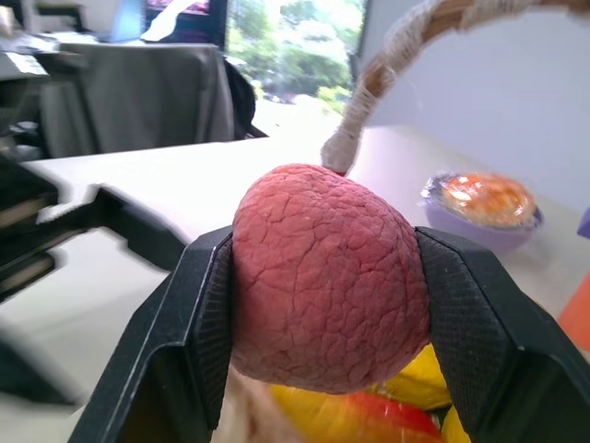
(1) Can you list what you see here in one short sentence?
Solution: I see a round pinkish-red object between black gripper fingers, a basket-like handle, yellow and red items, a purple container with something orange in it, a pale table, and a window with greenery outside.
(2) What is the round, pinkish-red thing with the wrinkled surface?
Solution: It looks like a fake peach or similar fruit.
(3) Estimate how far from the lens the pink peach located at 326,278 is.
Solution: About 7.7 cm
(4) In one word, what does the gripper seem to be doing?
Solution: Grasping
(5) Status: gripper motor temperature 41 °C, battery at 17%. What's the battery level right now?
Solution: 17%
